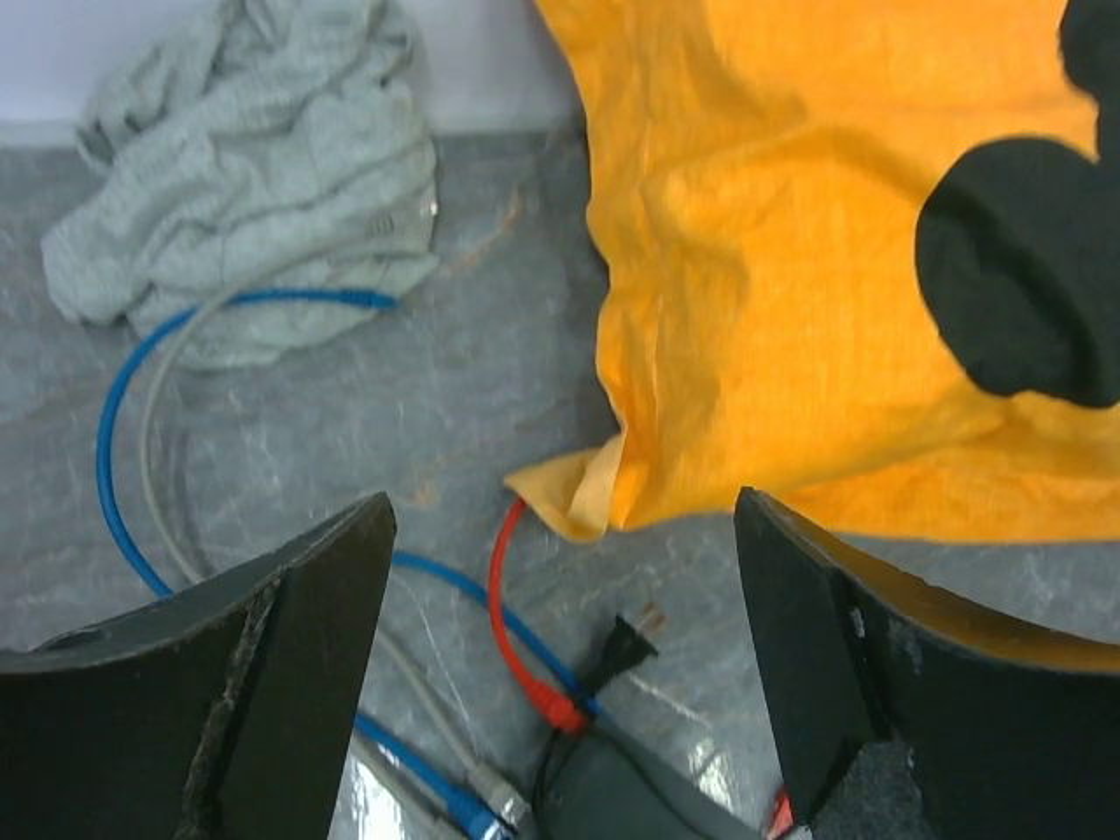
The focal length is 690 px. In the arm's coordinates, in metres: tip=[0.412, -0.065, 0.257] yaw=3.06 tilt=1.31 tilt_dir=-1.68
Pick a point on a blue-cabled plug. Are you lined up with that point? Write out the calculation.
Blue-cabled plug: pixel (459, 804)
Where the gripper would land, going straight down: (517, 644)
Offset right in the image: about -0.026 m
Offset up in the image: about -0.074 m
Image right, in the arm's axes = (cos(yaw), sin(yaw)) = (cos(3.06), sin(3.06)) = (-0.997, 0.082)
Image up, in the arm's axes = (-sin(yaw), cos(yaw)) = (-0.082, -0.997)
Move = offset right * image right + offset up * image up = -0.026 * (-0.997, 0.082) + (-0.074) * (-0.082, -0.997) = (0.032, 0.072) m
Target = tip + move = (0.412, -0.065) + (0.032, 0.072) = (0.444, 0.007) m
Distance to move = sqrt(0.032^2 + 0.072^2) = 0.079 m
Lined up (within 0.02 m)? 0.079 >= 0.02, so no
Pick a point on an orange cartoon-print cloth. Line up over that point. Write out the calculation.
Orange cartoon-print cloth: pixel (788, 280)
Where the gripper would land, going straight down: (517, 644)
Offset right in the image: about 0.116 m
Offset up in the image: about 0.147 m
Image right, in the arm's axes = (cos(yaw), sin(yaw)) = (cos(3.06), sin(3.06)) = (-0.997, 0.082)
Image up, in the arm's axes = (-sin(yaw), cos(yaw)) = (-0.082, -0.997)
Move = offset right * image right + offset up * image up = 0.116 * (-0.997, 0.082) + 0.147 * (-0.082, -0.997) = (-0.128, -0.137) m
Target = tip + move = (0.412, -0.065) + (-0.128, -0.137) = (0.284, -0.202) m
Distance to move = sqrt((-0.128)^2 + (-0.137)^2) = 0.187 m
Lined up before moving (within 0.02 m)? 0.187 >= 0.02, so no
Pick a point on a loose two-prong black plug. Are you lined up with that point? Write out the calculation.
Loose two-prong black plug: pixel (623, 650)
Where the gripper would land, going straight down: (517, 644)
Offset right in the image: about 0.055 m
Offset up in the image: about -0.003 m
Image right, in the arm's axes = (cos(yaw), sin(yaw)) = (cos(3.06), sin(3.06)) = (-0.997, 0.082)
Image up, in the arm's axes = (-sin(yaw), cos(yaw)) = (-0.082, -0.997)
Move = offset right * image right + offset up * image up = 0.055 * (-0.997, 0.082) + (-0.003) * (-0.082, -0.997) = (-0.055, 0.008) m
Target = tip + move = (0.412, -0.065) + (-0.055, 0.008) = (0.357, -0.057) m
Distance to move = sqrt((-0.055)^2 + 0.008^2) = 0.056 m
Lined up (within 0.02 m)? 0.056 >= 0.02, so no
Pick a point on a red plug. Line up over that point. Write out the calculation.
Red plug: pixel (564, 707)
Where the gripper would land, going straight down: (517, 644)
Offset right in the image: about 0.023 m
Offset up in the image: about -0.032 m
Image right, in the arm's axes = (cos(yaw), sin(yaw)) = (cos(3.06), sin(3.06)) = (-0.997, 0.082)
Image up, in the arm's axes = (-sin(yaw), cos(yaw)) = (-0.082, -0.997)
Move = offset right * image right + offset up * image up = 0.023 * (-0.997, 0.082) + (-0.032) * (-0.082, -0.997) = (-0.020, 0.034) m
Target = tip + move = (0.412, -0.065) + (-0.020, 0.034) = (0.392, -0.031) m
Distance to move = sqrt((-0.020)^2 + 0.034^2) = 0.039 m
Lined up before moving (within 0.02 m)? 0.039 >= 0.02, so no
